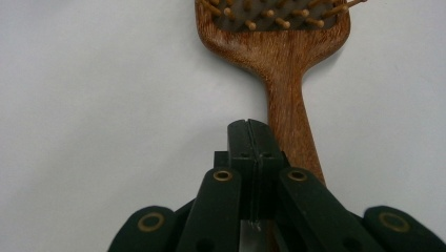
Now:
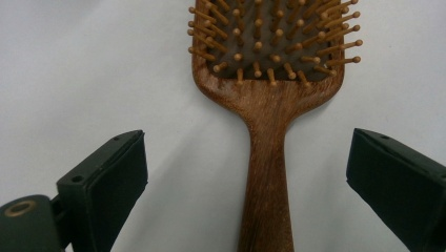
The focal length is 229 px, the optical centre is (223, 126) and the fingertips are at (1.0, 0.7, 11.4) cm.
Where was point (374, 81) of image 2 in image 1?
[378, 34]
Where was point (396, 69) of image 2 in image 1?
[396, 22]
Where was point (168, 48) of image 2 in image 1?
[168, 19]
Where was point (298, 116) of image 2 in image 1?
[311, 65]
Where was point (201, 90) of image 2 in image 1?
[208, 47]
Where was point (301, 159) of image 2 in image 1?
[319, 112]
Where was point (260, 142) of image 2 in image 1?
[278, 89]
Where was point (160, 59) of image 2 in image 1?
[160, 29]
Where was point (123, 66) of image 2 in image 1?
[121, 38]
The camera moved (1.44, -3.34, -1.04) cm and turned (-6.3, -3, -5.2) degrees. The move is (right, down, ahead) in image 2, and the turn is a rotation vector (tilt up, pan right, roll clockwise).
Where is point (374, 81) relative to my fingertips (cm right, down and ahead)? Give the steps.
In image 1: (378, 34)
Lens distortion: small
Without the rotation = (378, 34) rotated by (6.3, 3, 5.2) degrees = (414, 16)
Disparity in y = 16 - 81 = -65 px
Pixels from centre = 16 - 126 = -110 px
Depth = (focal length * move down - pixels from centre * move ahead) / disparity = (229 * (-3.34) - (-110) * (-1.04)) / (-65) = (-764.86 - 114.4) / (-65) = -879.26 / (-65) = 13.5 cm
Right of the camera = (x - centre x) * depth / focal length = (374 - 223) * 13.5 / 229 = 8.9 cm
Down from the camera = (y - centre y) * depth / focal length = (81 - 126) * 13.5 / 229 = -2.7 cm
Offset = (right, down, depth) - fingertips = (8.9, -2.7, 13.5) - (1.0, 0.7, 11.4) = (7.9, -3.4, 2.1) cm
Between the fingers? no
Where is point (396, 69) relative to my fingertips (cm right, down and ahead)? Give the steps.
In image 1: (396, 22)
Lens distortion: small
Without the rotation = (396, 22) rotated by (6.3, 3, 5.2) degrees = (437, 3)
Disparity in y = 3 - 69 = -66 px
Pixels from centre = 3 - 126 = -123 px
Depth = (focal length * move down - pixels from centre * move ahead) / disparity = (229 * (-3.34) - (-123) * (-1.04)) / (-66) = (-764.86 - 127.92) / (-66) = -892.78 / (-66) = 13.5 cm
Right of the camera = (x - centre x) * depth / focal length = (396 - 223) * 13.5 / 229 = 10.2 cm
Down from the camera = (y - centre y) * depth / focal length = (69 - 126) * 13.5 / 229 = -3.4 cm
Offset = (right, down, depth) - fingertips = (10.2, -3.4, 13.5) - (1.0, 0.7, 11.4) = (9.2, -4.1, 2.1) cm
Between the fingers? no
